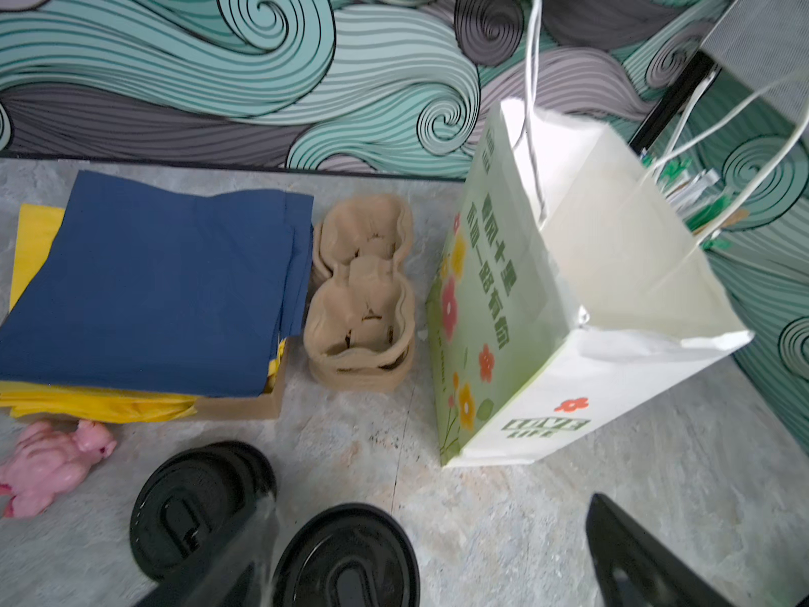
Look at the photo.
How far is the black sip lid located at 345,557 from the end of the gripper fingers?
14.5 centimeters
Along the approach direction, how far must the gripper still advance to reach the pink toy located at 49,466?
11.8 centimeters
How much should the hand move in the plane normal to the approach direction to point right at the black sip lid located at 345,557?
left 5.0 centimeters, down 12.3 centimeters
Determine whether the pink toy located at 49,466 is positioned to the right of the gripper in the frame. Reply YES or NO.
NO
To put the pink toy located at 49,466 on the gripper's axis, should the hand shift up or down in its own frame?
down
